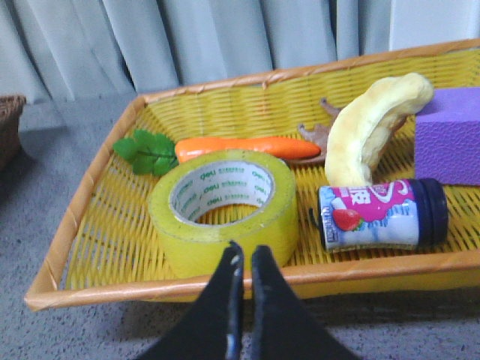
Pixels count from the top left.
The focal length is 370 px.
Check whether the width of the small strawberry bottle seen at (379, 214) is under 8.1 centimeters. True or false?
True

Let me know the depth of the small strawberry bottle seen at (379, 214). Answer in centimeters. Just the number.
23.9

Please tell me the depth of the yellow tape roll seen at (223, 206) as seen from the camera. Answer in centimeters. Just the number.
33.6

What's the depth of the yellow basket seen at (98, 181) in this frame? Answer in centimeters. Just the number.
30.5

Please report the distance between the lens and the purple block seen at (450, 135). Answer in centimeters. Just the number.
28.4

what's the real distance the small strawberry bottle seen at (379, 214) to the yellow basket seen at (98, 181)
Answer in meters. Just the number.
0.219

